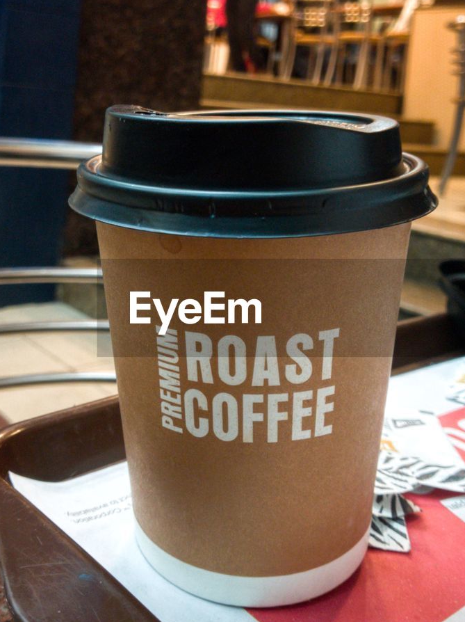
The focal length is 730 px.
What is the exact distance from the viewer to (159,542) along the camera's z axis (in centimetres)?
39

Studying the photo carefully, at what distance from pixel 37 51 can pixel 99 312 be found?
3.27 ft

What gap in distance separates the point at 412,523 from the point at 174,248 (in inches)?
10.5

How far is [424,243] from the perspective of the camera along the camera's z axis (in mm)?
2675

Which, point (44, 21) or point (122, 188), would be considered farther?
point (44, 21)

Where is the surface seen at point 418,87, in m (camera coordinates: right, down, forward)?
(1.49, -1.79, 5.95)

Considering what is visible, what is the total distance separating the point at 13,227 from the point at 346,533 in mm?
2540

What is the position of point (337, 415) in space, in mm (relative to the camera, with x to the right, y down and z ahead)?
(50, 50, 350)

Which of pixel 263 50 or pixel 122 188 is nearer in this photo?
pixel 122 188

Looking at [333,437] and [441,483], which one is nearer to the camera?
[333,437]

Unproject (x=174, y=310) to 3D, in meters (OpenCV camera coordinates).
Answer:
(-0.03, 0.00, 0.32)

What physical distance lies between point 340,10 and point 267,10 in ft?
3.39

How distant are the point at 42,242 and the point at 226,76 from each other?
7.54 ft

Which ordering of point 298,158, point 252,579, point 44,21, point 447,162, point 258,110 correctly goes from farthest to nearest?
point 447,162 → point 44,21 → point 258,110 → point 252,579 → point 298,158

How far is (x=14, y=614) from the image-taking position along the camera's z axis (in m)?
0.34

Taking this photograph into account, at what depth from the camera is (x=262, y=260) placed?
31cm

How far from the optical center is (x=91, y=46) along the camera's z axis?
2815 mm

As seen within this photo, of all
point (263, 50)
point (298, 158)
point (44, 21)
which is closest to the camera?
point (298, 158)

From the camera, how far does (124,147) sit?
0.32m

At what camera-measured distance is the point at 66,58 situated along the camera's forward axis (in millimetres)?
2722

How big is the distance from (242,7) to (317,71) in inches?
62.4

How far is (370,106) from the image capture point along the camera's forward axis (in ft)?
19.2

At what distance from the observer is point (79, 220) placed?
2975 millimetres
